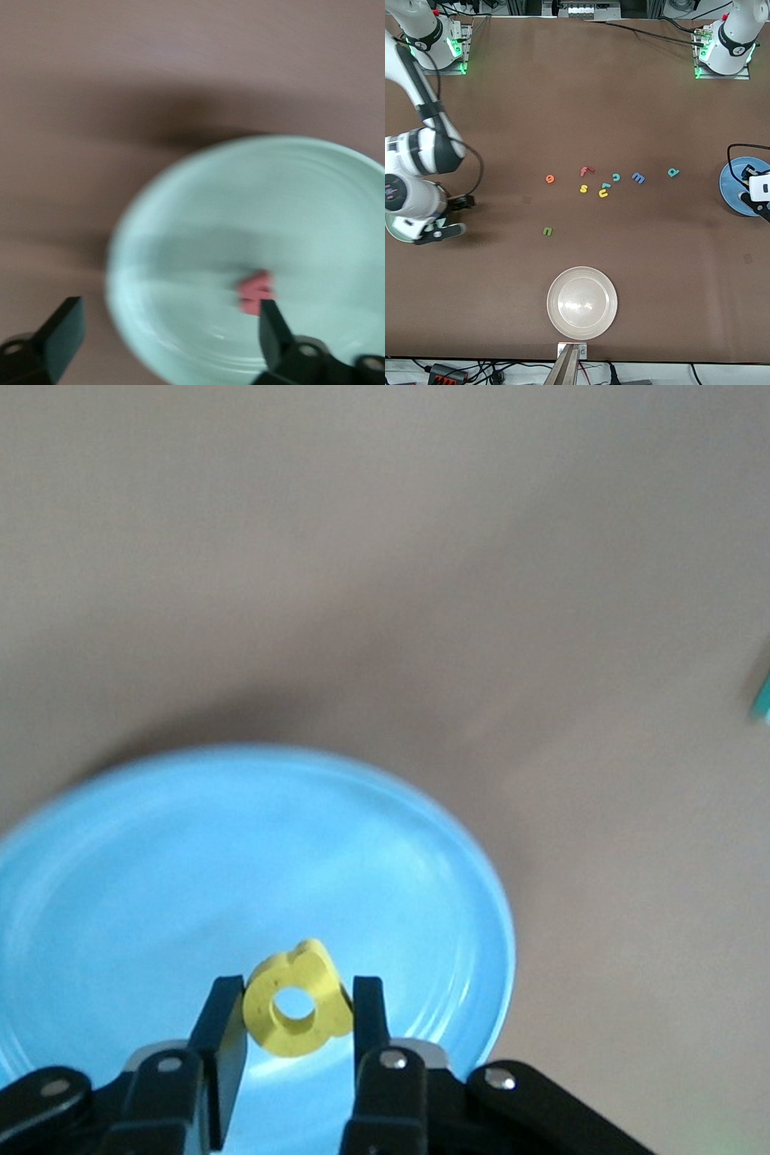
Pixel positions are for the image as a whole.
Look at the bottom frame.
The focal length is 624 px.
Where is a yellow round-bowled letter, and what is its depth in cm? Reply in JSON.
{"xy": [325, 1023], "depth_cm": 14.8}
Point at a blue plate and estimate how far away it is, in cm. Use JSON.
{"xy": [140, 899], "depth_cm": 21.0}
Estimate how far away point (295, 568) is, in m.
0.184
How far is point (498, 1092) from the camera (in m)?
0.105
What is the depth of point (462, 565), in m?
0.194
